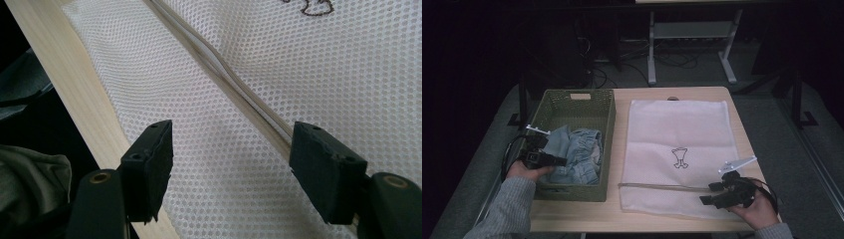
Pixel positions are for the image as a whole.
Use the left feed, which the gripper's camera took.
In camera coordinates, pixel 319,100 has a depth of 13.9 cm.
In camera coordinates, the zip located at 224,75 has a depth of 16.3 cm.
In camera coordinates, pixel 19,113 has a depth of 34.5 cm.
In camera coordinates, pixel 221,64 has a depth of 16.5 cm.
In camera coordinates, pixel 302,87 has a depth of 14.4 cm.
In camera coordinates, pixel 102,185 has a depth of 6.3 cm.
